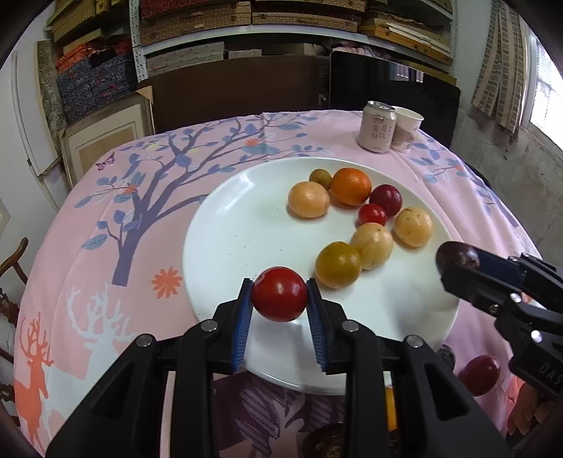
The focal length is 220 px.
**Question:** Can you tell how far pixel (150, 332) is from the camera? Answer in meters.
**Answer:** 0.149 m

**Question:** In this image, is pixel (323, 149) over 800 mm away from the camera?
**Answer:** no

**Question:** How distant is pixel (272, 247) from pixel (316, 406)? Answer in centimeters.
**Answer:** 14.3 cm

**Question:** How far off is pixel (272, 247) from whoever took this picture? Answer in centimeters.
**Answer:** 20.2 cm

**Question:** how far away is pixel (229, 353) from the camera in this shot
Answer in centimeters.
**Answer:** 6.8 cm

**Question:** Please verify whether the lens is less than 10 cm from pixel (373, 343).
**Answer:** yes

